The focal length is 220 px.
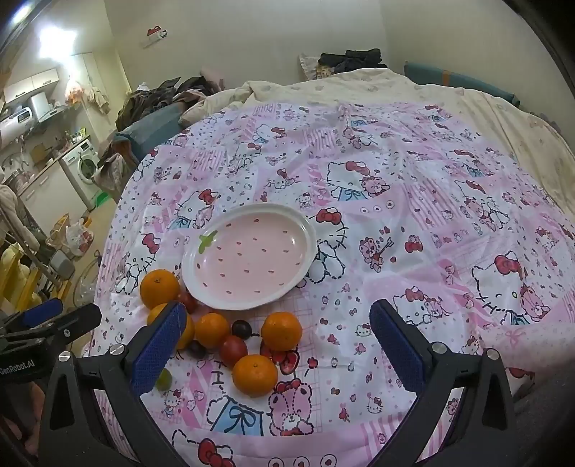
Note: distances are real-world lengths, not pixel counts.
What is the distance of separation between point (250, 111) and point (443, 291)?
2.682ft

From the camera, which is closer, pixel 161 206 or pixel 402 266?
pixel 402 266

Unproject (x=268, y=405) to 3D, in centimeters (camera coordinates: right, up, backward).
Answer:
(-1.0, -16.0, -17.0)

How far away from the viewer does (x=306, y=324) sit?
0.23 m

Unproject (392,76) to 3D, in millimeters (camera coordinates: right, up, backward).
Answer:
(645, 917, -876)

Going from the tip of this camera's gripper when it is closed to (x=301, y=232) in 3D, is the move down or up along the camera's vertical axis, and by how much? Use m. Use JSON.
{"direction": "up", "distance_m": 0.046}

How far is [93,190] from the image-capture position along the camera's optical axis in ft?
6.41

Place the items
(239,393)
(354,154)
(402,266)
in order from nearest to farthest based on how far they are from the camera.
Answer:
(239,393) < (402,266) < (354,154)

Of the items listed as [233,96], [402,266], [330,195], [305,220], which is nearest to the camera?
[402,266]

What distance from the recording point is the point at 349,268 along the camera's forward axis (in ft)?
0.91

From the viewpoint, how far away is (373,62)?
3.411 feet

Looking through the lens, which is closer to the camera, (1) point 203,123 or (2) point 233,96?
(1) point 203,123

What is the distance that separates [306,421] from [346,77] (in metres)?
1.47

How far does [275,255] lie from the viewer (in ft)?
1.06

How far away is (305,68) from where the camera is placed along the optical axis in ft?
4.02

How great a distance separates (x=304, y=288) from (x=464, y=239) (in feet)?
0.81

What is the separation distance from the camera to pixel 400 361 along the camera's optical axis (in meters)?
0.07

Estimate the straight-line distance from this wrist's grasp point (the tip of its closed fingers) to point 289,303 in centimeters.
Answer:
13.7

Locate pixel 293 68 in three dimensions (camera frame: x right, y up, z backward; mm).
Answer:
(108, 1243, -1268)

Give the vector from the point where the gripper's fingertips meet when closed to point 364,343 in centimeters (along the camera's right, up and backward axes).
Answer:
(8.4, -6.7, -6.2)

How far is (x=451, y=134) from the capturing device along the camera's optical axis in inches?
18.38

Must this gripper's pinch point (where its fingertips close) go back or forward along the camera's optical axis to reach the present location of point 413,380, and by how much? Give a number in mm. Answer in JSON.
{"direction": "back", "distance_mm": 72}

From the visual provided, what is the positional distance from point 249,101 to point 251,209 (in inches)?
27.87

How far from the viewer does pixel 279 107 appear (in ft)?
2.39

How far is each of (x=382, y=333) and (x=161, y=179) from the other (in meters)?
0.61

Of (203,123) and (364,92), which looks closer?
(203,123)

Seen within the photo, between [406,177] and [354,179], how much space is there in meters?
0.10
